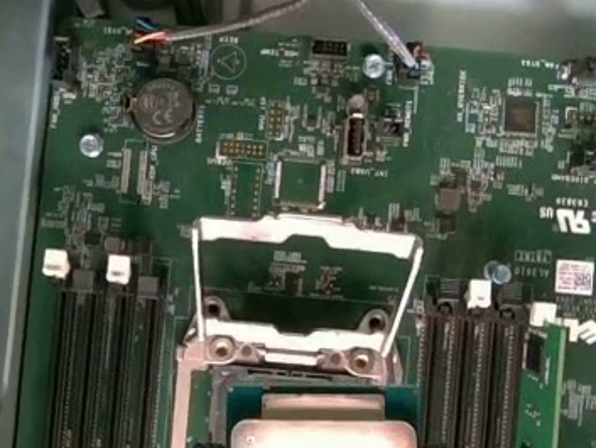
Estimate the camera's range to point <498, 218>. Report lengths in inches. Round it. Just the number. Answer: 9
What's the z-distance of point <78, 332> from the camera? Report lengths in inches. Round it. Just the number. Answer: 9
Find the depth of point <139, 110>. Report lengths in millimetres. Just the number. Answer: 222
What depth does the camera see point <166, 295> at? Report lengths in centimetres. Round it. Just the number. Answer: 23
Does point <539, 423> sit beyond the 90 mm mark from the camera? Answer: Yes
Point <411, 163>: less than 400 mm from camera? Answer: Yes
